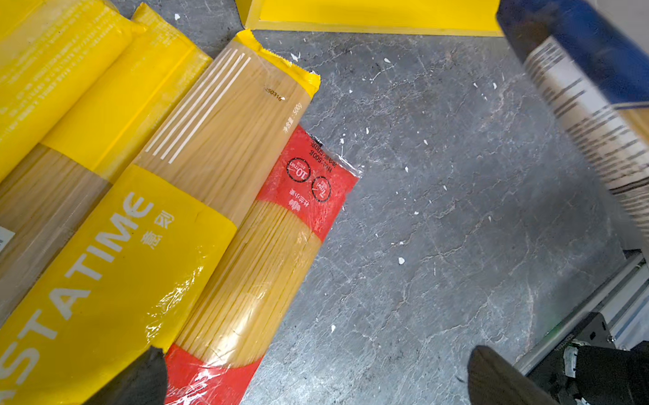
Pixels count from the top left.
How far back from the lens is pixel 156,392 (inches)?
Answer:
Approximately 3.6in
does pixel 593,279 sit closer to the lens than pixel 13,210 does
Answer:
No
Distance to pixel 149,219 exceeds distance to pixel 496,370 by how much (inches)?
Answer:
Approximately 4.0in
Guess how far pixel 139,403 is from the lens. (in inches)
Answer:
Approximately 3.3in
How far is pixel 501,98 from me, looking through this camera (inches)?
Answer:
Approximately 18.6in
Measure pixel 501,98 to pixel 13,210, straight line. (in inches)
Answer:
Approximately 22.0in
